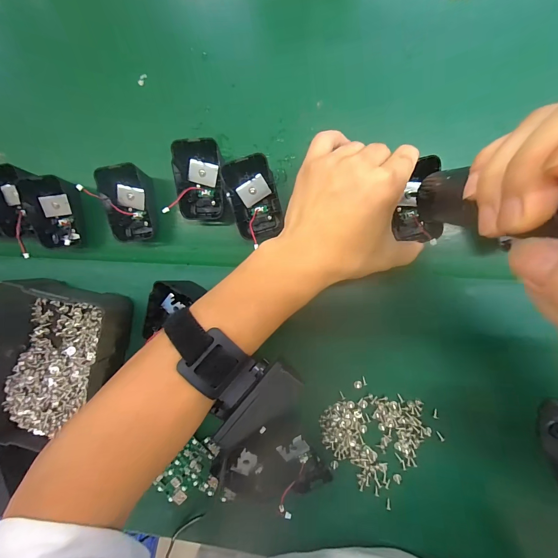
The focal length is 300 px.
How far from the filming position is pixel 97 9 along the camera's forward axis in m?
0.750

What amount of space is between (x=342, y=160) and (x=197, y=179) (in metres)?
0.149

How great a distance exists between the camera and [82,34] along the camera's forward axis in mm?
736

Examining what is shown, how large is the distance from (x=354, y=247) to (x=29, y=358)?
0.344 meters

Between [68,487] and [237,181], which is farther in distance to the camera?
[237,181]

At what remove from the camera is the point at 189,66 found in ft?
3.032

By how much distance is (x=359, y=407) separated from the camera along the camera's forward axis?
0.283 metres

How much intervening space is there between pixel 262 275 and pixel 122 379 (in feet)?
0.358

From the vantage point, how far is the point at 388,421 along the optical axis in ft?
0.917

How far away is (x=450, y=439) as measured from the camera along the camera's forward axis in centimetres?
30.5

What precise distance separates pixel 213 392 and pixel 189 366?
2.3cm

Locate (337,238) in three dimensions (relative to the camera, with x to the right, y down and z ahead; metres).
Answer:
(0.039, -0.027, 0.201)

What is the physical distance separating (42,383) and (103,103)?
0.791 meters

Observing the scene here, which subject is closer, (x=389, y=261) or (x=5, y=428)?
(x=389, y=261)

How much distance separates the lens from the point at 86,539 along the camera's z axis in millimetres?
155

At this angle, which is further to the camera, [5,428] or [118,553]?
[5,428]

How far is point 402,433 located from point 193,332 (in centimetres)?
22.1

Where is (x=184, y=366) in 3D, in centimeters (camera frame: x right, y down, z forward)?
(-5.7, 5.3, 18.2)

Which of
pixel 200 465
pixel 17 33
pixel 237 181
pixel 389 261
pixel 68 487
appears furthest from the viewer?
pixel 17 33

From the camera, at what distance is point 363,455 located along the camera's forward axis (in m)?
0.285

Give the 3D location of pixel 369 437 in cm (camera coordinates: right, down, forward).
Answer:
(8.6, 15.0, 28.4)

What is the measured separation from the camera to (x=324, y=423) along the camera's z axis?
28.9 cm

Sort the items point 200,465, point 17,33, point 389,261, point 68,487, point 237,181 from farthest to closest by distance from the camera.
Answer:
1. point 17,33
2. point 200,465
3. point 237,181
4. point 389,261
5. point 68,487
